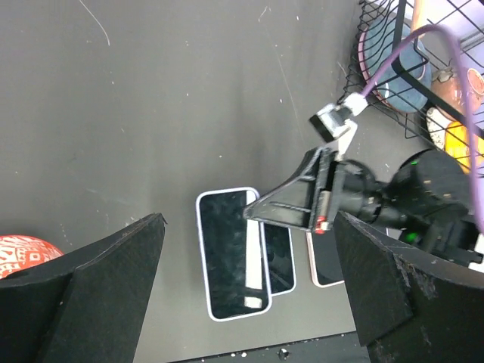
Q1. Does the phone at [232, 243] stretch wider than 4.2 cm? (Y/N)
A1. Y

Q2. longest dimension the phone at [232, 243]
Give it in cm. No need to be exact.
A2. I'd say 17 cm.

Q3. Estimate the distance from the camera to the phone at [232, 243]. Give it in cm. No need to be exact.
A3. About 41 cm.

